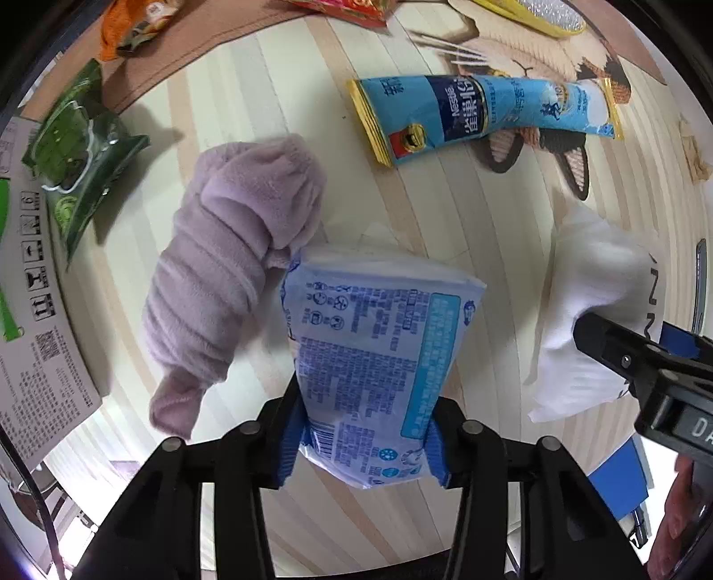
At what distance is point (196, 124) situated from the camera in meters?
0.088

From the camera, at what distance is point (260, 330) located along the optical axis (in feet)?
0.358

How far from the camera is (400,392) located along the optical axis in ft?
0.283

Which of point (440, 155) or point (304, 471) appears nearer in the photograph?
point (440, 155)

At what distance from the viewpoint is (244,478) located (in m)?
0.053

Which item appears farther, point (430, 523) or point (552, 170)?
point (430, 523)

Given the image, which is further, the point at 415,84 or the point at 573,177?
the point at 573,177

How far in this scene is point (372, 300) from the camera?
83mm

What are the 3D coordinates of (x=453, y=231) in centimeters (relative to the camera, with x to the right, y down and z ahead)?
(3.9, -2.9, 10.5)

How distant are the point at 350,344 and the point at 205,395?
8.5 cm

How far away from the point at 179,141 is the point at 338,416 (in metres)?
0.137

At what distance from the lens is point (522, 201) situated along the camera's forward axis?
10.3 centimetres

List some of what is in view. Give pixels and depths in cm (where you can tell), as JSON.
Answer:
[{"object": "green snack bag", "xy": [80, 156]}, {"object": "blue tissue pack", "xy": [379, 352], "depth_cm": 8.5}, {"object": "rolled pink fleece cloth", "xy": [232, 267]}, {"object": "cardboard box", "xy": [26, 312]}, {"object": "blue Nestle sachet pack", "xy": [481, 116], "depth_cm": 8.4}]

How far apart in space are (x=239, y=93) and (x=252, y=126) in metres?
0.022

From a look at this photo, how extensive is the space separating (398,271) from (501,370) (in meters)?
0.083

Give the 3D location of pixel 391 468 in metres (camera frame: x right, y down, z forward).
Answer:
(0.013, 0.066, 0.094)

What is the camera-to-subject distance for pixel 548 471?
0.050 metres

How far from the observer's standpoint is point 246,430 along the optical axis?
2.85 inches
